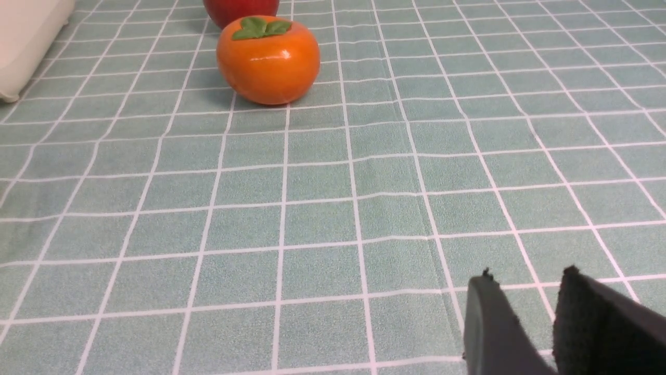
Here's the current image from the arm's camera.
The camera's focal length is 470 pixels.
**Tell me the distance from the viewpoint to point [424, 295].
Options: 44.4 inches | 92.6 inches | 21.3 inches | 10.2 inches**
10.2 inches

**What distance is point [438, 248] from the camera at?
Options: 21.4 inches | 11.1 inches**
11.1 inches

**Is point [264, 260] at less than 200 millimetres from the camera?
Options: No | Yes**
No

